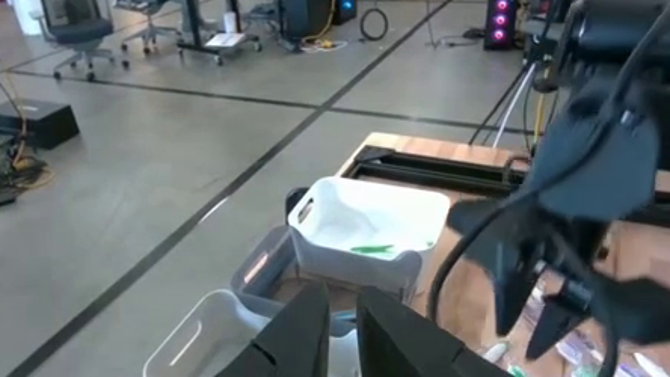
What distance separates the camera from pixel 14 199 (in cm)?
239.9

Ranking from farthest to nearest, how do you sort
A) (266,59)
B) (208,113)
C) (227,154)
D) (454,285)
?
(266,59), (208,113), (227,154), (454,285)

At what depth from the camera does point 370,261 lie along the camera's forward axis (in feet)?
1.943

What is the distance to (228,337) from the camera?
52.2 cm

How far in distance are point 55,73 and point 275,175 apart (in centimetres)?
271.2

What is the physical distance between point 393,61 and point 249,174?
1725mm

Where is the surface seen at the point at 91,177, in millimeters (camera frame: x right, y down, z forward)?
(-1320, -62, 2541)

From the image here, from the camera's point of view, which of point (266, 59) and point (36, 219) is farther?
point (266, 59)

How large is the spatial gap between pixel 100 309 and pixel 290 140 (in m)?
1.399

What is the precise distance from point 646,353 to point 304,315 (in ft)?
1.878

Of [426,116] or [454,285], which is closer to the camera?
[454,285]

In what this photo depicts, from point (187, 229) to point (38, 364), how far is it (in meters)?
0.788

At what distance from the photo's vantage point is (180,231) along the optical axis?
2.091m

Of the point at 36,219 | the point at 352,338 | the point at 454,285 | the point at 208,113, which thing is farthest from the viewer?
the point at 208,113

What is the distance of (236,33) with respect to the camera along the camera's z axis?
12.954 ft

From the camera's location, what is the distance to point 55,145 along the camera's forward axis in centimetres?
289.5

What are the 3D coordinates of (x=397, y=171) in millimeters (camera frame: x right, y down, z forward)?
(106, -29, 857)

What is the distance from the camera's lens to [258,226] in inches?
82.44

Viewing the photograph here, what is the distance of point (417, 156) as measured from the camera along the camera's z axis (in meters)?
0.900

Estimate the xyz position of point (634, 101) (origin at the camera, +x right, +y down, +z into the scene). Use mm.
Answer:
(146, -42, 252)

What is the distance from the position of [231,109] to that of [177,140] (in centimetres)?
47.6

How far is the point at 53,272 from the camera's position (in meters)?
1.909

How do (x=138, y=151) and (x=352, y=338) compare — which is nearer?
(x=352, y=338)
